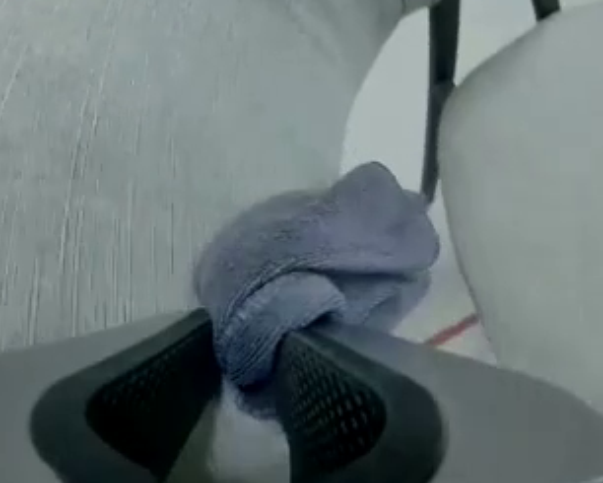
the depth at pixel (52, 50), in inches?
Around 3.2in
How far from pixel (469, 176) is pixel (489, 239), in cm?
Around 6.4cm
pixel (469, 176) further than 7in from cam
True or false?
True
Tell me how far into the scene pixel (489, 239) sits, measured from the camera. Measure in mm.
Around 271mm
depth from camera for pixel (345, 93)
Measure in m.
Around 0.226m
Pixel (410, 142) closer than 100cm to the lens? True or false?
True
